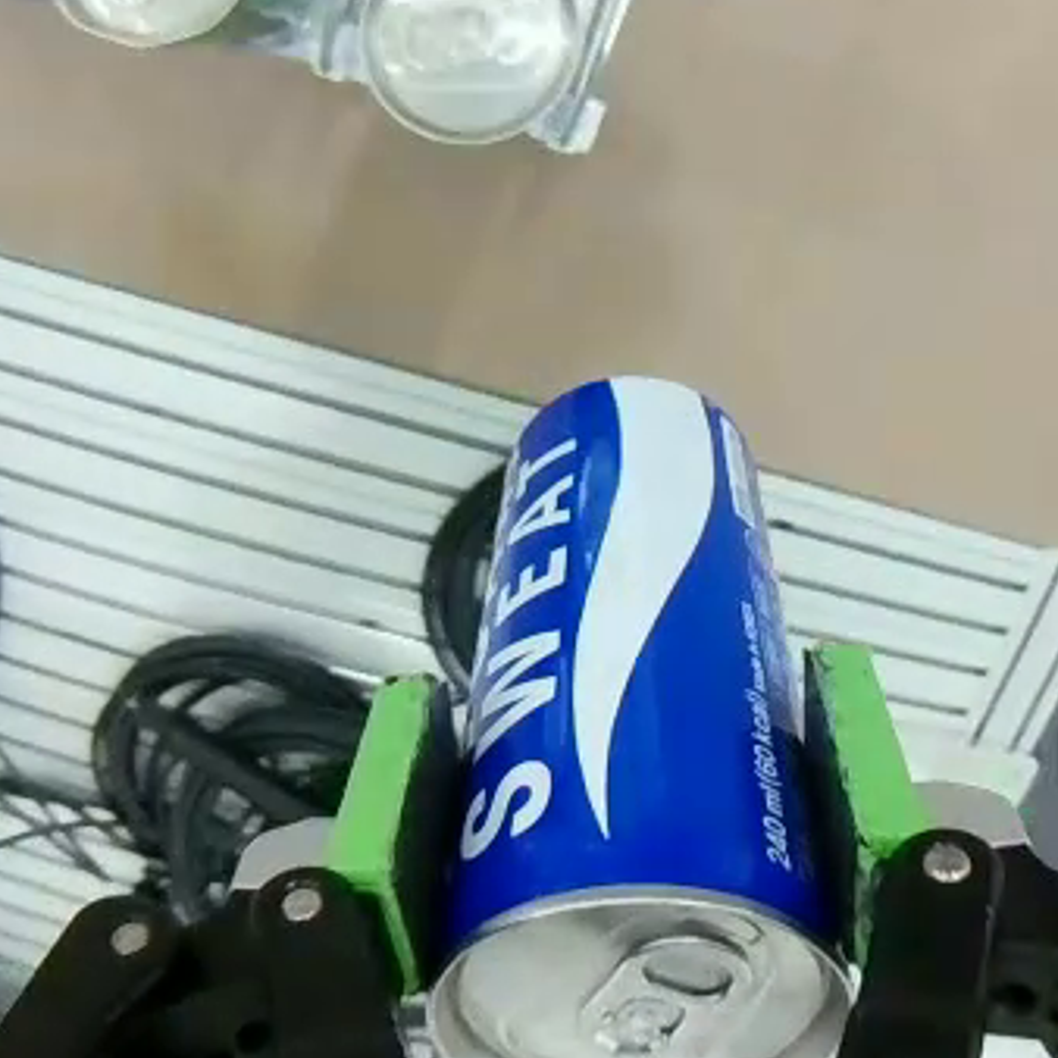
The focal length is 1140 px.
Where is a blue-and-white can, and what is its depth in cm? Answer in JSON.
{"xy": [646, 978], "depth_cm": 11.1}
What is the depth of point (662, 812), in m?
0.115
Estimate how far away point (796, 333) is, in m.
0.433
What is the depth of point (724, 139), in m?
0.403
